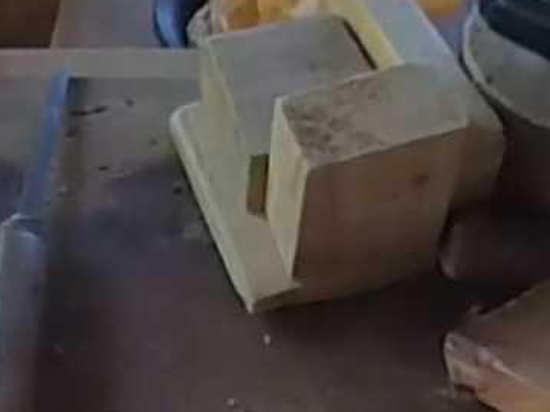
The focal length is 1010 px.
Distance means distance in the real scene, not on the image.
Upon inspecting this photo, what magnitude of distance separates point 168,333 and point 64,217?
3.21 inches

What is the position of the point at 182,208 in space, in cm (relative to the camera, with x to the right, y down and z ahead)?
(-4.3, 0.1, 47.5)

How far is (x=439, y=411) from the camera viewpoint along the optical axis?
41.2 centimetres

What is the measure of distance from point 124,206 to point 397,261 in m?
0.128

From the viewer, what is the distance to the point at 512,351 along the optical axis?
392mm

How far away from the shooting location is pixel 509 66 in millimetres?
440

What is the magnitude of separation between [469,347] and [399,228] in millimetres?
55

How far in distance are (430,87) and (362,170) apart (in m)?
0.043

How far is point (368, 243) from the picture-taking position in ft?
1.373

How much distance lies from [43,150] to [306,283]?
0.505 ft

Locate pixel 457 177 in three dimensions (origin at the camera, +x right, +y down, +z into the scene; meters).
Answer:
(0.069, -0.010, 0.412)

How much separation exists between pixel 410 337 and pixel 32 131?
20.7cm

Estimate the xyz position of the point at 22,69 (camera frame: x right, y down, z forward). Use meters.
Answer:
(-0.135, -0.074, 0.538)

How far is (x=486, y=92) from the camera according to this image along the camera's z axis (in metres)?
0.432

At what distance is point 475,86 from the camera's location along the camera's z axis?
17.12 inches

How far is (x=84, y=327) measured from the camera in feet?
1.399

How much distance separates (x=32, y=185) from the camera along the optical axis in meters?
0.475

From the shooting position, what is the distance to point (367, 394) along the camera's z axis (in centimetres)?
41.6
